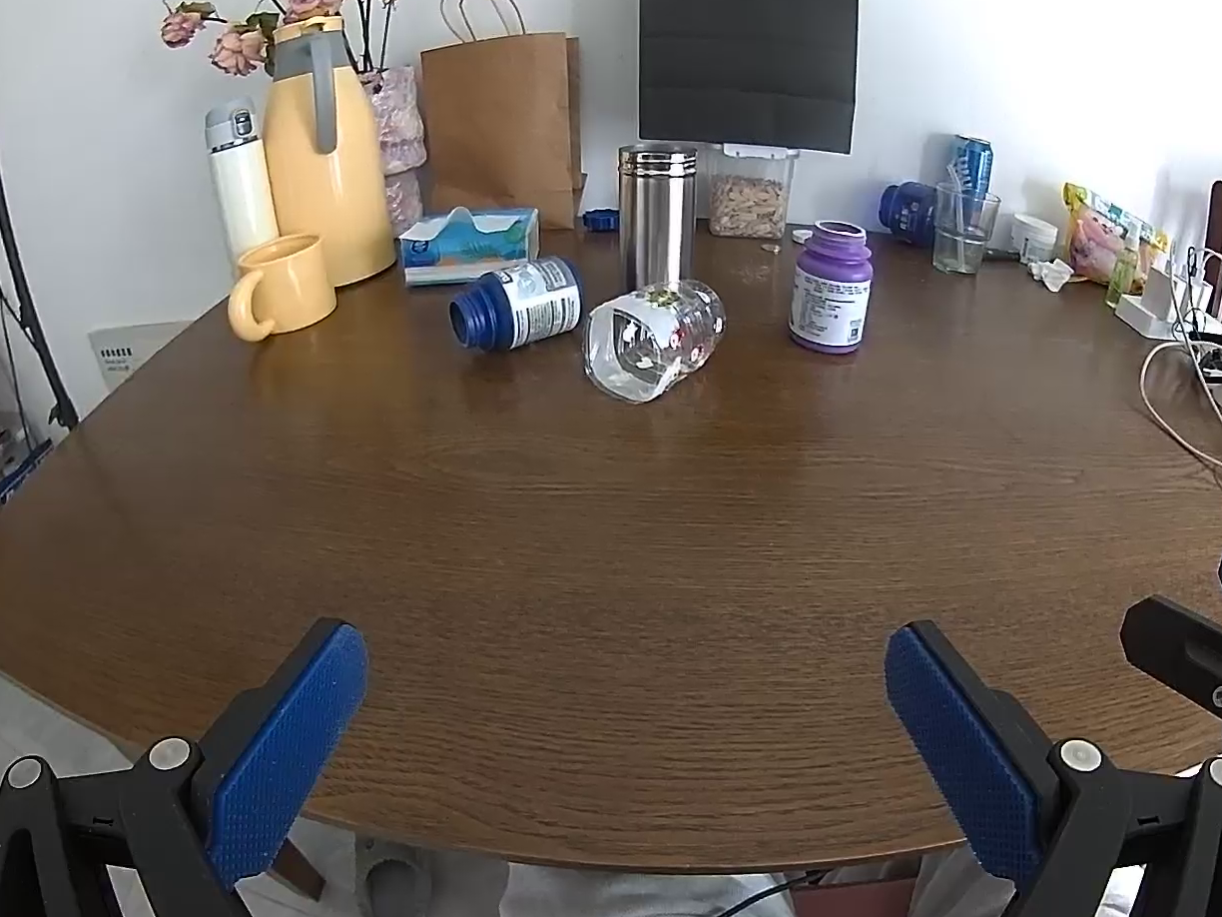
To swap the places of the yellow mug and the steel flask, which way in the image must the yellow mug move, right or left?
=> right
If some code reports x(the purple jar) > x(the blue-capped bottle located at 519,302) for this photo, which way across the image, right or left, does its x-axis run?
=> right
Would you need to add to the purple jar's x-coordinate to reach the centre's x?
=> no
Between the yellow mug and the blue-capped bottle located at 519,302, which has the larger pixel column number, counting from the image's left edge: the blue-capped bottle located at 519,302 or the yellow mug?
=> the blue-capped bottle
